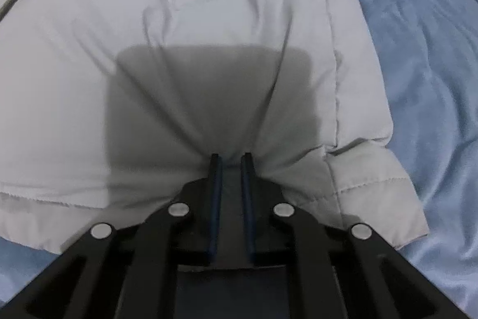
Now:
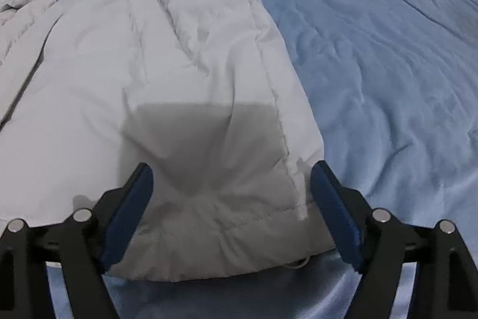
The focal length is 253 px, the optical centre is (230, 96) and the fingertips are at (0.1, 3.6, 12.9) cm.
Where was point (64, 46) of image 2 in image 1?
out of view
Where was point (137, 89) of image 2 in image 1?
[161, 16]
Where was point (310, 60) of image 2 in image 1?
[375, 17]
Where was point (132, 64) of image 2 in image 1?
out of view
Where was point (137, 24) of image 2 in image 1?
out of view
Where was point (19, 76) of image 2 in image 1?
out of view
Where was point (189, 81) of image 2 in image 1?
[232, 11]
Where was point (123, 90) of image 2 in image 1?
[144, 14]
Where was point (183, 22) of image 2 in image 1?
out of view
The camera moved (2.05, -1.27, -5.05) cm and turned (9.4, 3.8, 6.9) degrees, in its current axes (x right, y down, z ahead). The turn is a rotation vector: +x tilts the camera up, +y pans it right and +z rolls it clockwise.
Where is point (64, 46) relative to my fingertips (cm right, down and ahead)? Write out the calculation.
Same point in image 1: out of view, so can't triangulate
Estimated depth ~ 19.7 cm
Right of the camera ~ -15.7 cm
Down from the camera ~ -4.7 cm
Offset = (right, down, depth) - fingertips = (-15.7, -4.7, 19.7) - (0.1, 3.6, 12.9) = (-15.8, -8.3, 6.8) cm
Between the fingers? no
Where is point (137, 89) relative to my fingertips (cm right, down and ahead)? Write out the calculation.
Same point in image 1: (161, 16)
Lens distortion: too large to triangulate
Estimated depth ~ 16.2 cm
Right of the camera ~ -6.3 cm
Down from the camera ~ -0.4 cm
Offset = (right, down, depth) - fingertips = (-6.3, -0.4, 16.2) - (0.1, 3.6, 12.9) = (-6.4, -4.0, 3.3) cm
Between the fingers? no
